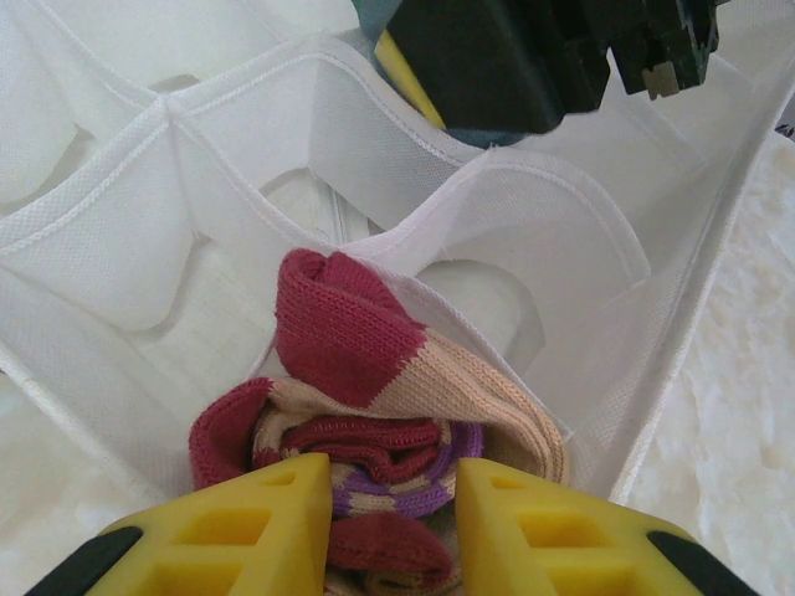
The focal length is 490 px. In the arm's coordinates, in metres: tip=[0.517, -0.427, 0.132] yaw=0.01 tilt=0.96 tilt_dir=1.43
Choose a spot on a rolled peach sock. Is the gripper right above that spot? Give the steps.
Rolled peach sock: pixel (372, 409)
Spot straight below the gripper: (393, 480)
Offset right in the picture: about -0.005 m
Offset up in the picture: about 0.012 m
Picture right, in the arm's axes = (cos(yaw), sin(yaw)) = (cos(0.01), sin(0.01)) = (1.000, 0.010)
Picture up, in the arm's axes = (-sin(yaw), cos(yaw)) = (-0.010, 1.000)
Move = offset right * picture right + offset up * picture up = -0.005 * (1.000, 0.010) + 0.012 * (-0.010, 1.000) = (-0.005, 0.012) m
Goal = tip + move = (0.517, -0.427) + (-0.005, 0.012) = (0.512, -0.415) m
Length of the move = sqrt((-0.005)^2 + 0.012^2) = 0.013 m
Lined up (within 0.02 m)? 0.013 < 0.02, so yes
